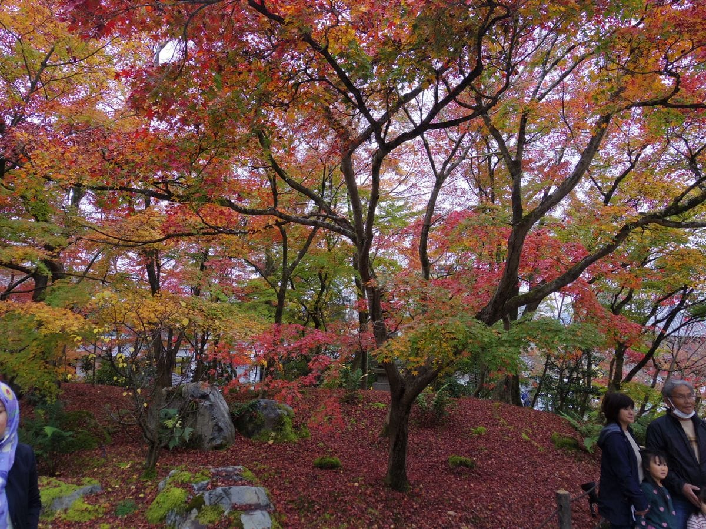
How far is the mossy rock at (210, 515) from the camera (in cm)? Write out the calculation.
Opposite edges: (197, 515), (224, 515)
Real size: about 33.4 cm
Size in pixels = 224 - 197 = 27 px
Focal length: about 350 px
Depth = focal length * real size / size in pixels = 350 * 33.4 / 27 = 433.0 cm
